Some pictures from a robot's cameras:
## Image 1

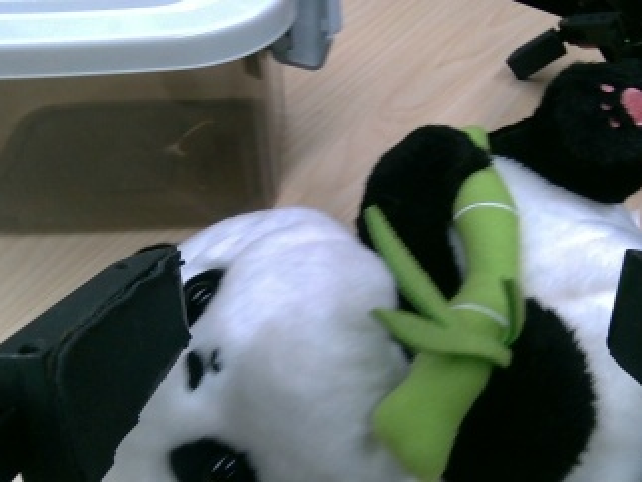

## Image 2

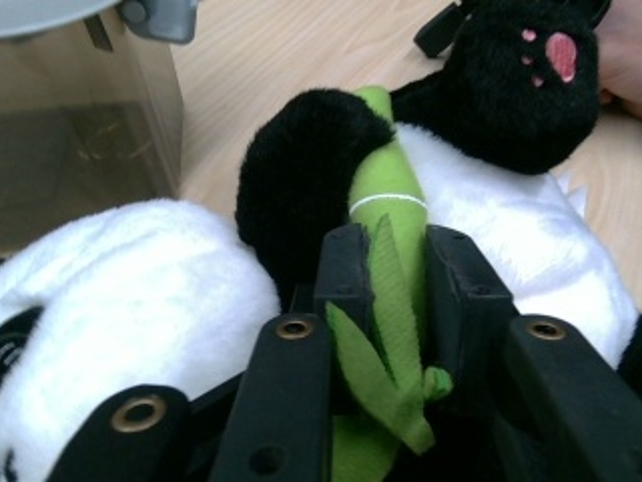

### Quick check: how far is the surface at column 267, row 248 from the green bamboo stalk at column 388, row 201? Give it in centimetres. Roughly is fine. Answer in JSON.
{"value_cm": 4}

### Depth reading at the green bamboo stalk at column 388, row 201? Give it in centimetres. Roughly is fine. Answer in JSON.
{"value_cm": 11}

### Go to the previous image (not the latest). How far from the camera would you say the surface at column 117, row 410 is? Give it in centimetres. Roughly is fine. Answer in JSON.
{"value_cm": 7}

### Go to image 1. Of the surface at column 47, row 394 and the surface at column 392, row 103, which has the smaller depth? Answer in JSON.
{"value": "surface at column 47, row 394"}

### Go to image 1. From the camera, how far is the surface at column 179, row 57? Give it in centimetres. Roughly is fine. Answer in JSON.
{"value_cm": 16}

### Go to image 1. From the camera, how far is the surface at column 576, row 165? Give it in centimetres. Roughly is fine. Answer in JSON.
{"value_cm": 17}

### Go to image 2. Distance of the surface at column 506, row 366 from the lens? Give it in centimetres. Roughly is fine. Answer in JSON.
{"value_cm": 7}

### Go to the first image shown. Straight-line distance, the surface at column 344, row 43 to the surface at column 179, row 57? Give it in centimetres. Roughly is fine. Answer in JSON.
{"value_cm": 26}

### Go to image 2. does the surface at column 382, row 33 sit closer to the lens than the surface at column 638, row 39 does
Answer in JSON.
{"value": false}

